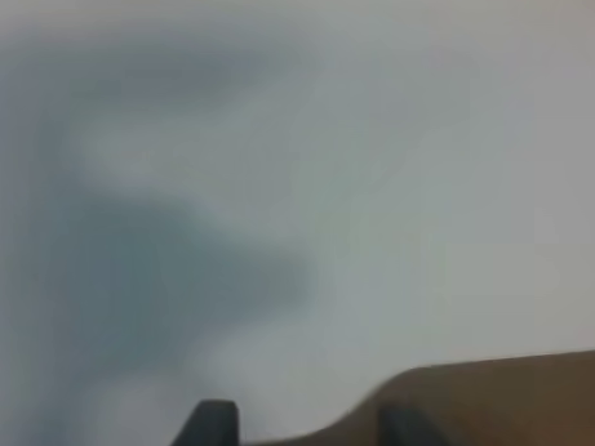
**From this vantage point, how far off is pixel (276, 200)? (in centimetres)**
30.3 cm.

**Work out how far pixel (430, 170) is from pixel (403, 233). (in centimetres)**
2.9 cm.

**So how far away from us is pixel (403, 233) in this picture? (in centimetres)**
31.2 cm.

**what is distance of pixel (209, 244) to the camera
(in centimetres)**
29.5 cm.

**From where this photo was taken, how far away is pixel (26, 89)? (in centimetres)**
28.9 cm.

